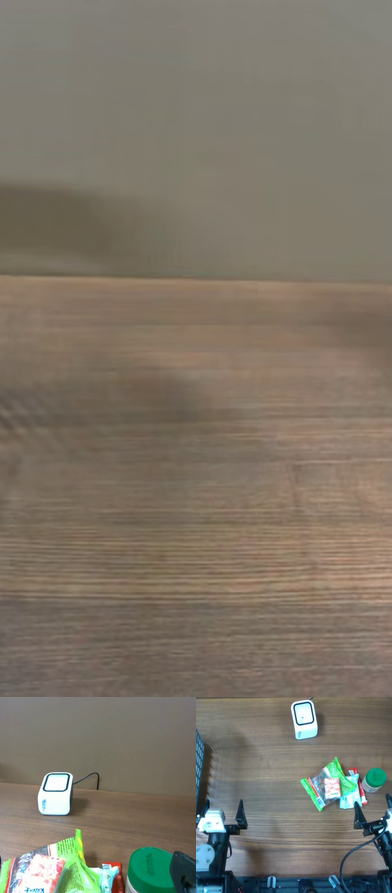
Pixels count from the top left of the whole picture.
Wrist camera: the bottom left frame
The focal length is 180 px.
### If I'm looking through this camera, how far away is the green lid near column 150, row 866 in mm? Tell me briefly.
Approximately 221 mm.

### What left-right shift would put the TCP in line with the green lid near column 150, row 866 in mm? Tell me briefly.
Maybe 81 mm to the right.

